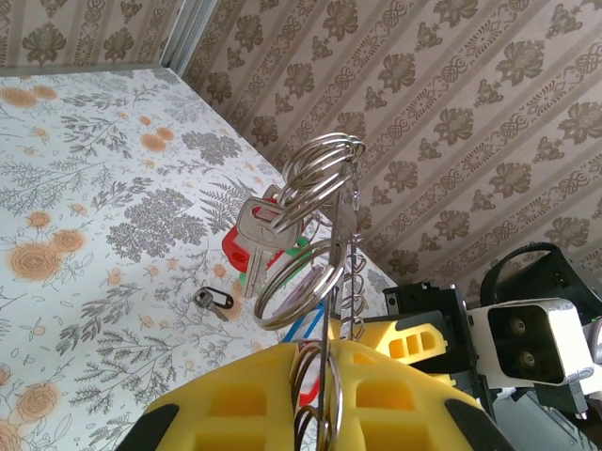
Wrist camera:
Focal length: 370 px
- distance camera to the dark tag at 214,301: 47.9 centimetres
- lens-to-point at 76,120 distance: 53.5 centimetres
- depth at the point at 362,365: 7.6 centimetres
